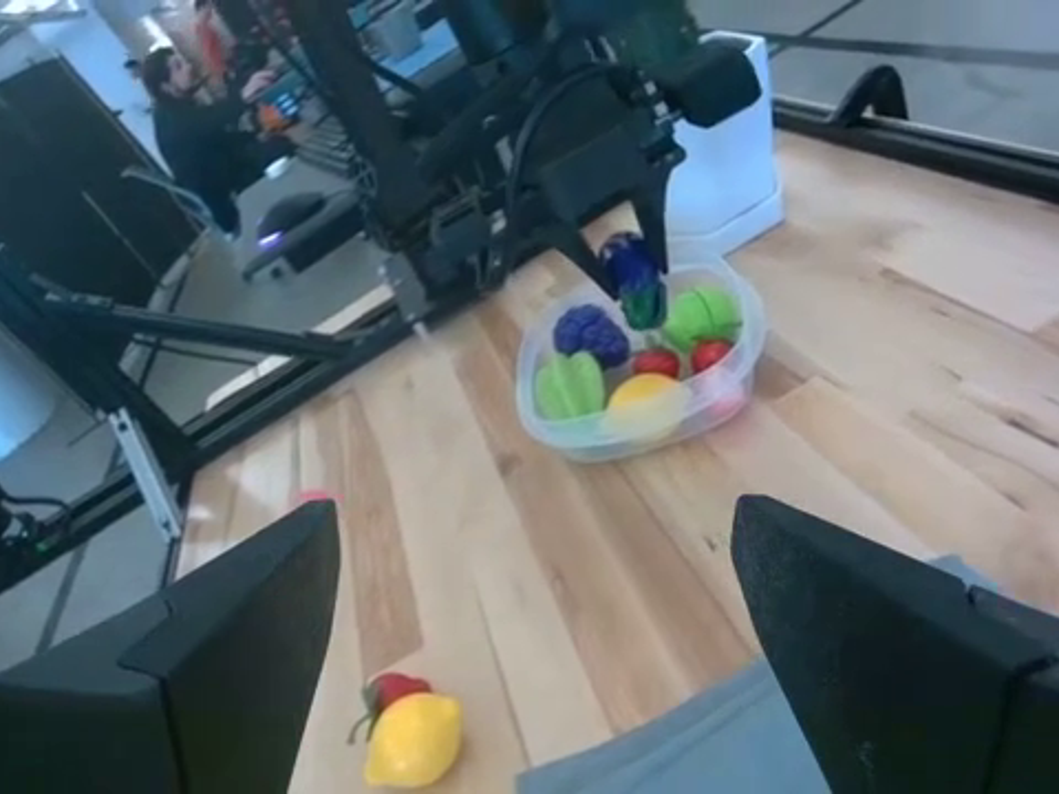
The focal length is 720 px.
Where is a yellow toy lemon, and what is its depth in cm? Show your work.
Position in the image: (415, 739)
Edge pixels: (372, 736), (460, 744)
Size in the image = sqrt((460 - 372)^2 + (744 - 736)^2) = 88 px
True size ≈ 4.7 cm
Depth = focal length * true size / size in the image = 720 * 4.7 / 88 = 38.5 cm
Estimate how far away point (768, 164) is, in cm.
56.8
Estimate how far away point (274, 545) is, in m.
0.087
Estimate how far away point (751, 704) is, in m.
0.309
